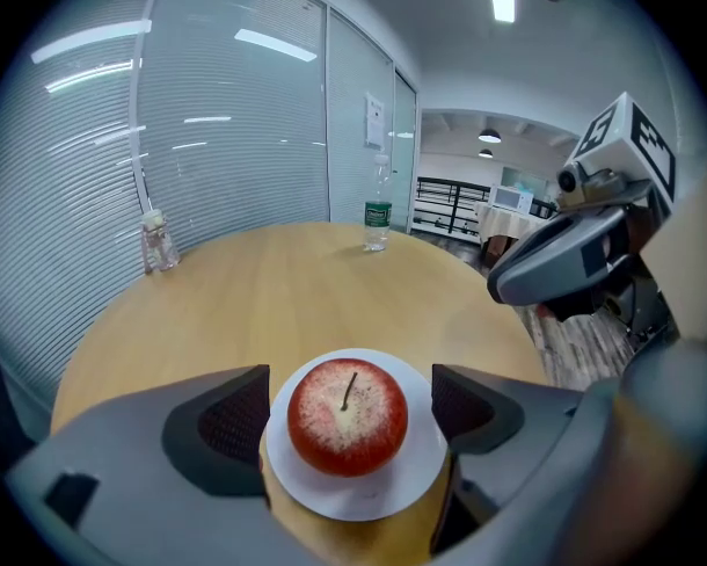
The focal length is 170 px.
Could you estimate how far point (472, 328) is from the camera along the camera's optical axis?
21.1 cm

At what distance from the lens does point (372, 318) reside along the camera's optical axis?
0.23m

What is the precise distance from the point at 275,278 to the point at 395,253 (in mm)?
284

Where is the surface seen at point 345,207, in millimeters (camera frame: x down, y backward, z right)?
(-636, -1396, -63)

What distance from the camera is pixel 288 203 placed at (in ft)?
3.06

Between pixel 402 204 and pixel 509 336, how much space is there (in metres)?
2.71

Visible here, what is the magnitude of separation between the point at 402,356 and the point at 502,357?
0.13m

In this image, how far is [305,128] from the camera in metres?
0.83

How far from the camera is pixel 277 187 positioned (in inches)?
33.30

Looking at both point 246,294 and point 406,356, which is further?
point 246,294

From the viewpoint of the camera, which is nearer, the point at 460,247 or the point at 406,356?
the point at 406,356

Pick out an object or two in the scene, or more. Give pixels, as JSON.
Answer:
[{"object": "small glass jar", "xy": [157, 245]}, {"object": "red apple", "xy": [347, 415]}, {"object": "clear water bottle", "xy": [377, 223]}, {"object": "small white plate", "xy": [420, 484]}]

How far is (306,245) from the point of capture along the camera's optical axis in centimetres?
47.7

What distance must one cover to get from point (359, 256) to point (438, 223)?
9.625ft

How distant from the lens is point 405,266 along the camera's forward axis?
0.37 meters

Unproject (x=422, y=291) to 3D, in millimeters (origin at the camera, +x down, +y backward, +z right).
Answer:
(15, -287, 118)

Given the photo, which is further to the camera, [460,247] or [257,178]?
[460,247]

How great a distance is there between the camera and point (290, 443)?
103mm
